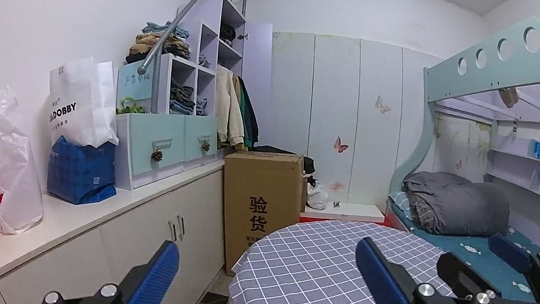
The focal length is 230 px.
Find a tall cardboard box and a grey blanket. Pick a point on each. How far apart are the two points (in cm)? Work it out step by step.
Tall cardboard box: at (263, 183), depth ≈ 131.9 cm
Grey blanket: at (452, 205), depth ≈ 113.6 cm
Gap across the image ≈ 124.6 cm
Depth gap = 131.9 - 113.6 = 18.3 cm
Total distance = sqrt(gap across the image^2 + depth gap^2) = sqrt(124.6^2 + 18.3^2) = 125.9 cm
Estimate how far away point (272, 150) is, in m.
1.823
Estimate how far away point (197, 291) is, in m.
1.144
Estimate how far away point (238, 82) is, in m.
1.550
